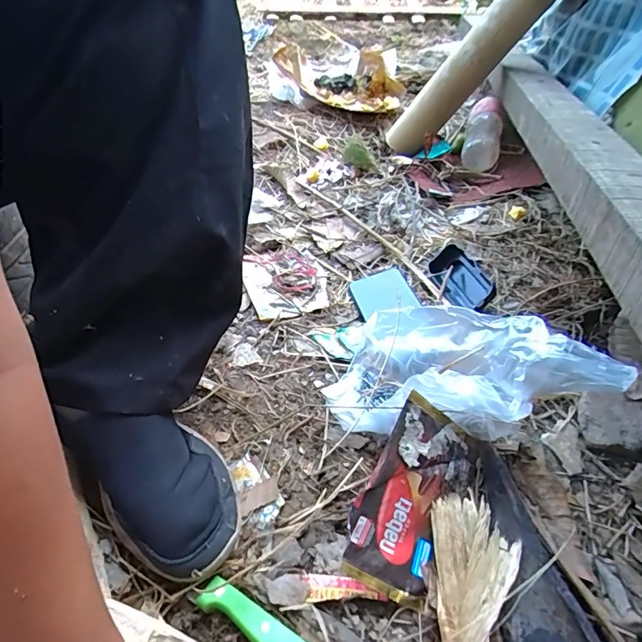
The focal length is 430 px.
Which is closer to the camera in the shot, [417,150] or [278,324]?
[278,324]

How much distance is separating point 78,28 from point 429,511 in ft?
1.536

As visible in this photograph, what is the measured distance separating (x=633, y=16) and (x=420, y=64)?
2.035 ft

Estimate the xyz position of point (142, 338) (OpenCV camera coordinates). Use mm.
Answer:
(-149, 15, 359)

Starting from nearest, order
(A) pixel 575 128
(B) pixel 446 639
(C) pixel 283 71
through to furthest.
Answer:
(B) pixel 446 639 < (A) pixel 575 128 < (C) pixel 283 71

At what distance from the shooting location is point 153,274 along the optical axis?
14.13 inches

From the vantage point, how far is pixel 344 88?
1.034 meters

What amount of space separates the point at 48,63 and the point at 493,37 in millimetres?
693

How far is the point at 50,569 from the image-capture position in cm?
22.1

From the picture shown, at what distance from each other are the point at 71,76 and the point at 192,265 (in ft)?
0.540

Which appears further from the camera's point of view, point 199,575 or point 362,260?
point 362,260

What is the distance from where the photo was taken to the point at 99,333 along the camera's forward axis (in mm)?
347

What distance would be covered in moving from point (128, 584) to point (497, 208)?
0.701 metres

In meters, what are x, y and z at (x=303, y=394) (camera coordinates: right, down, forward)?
(-0.019, 0.081, 0.477)

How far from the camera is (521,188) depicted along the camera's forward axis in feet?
2.417

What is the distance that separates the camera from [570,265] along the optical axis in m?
0.596

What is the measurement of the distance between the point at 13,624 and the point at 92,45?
0.375m

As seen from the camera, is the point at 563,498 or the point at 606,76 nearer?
the point at 563,498

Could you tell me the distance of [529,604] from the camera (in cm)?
32.1

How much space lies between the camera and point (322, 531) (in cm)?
37.9

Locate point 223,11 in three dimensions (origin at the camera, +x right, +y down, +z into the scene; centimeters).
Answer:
(-8.2, -25.9, 36.1)

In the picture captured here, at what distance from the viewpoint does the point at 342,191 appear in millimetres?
794

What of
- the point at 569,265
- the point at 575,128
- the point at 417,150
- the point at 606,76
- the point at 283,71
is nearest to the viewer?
the point at 575,128
